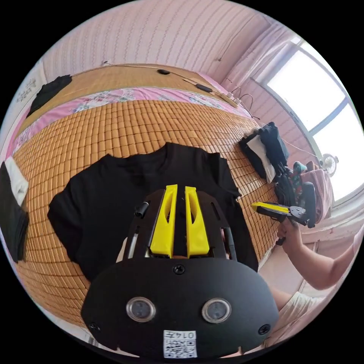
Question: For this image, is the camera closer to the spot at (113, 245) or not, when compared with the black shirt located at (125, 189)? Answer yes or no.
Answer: Yes

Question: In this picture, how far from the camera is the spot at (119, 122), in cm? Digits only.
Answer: 29.0

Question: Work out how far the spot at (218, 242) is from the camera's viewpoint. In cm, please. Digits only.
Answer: 6.4

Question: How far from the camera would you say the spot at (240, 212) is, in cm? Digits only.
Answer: 32.6

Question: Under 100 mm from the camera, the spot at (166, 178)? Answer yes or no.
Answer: No

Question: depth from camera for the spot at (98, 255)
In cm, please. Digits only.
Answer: 15.7

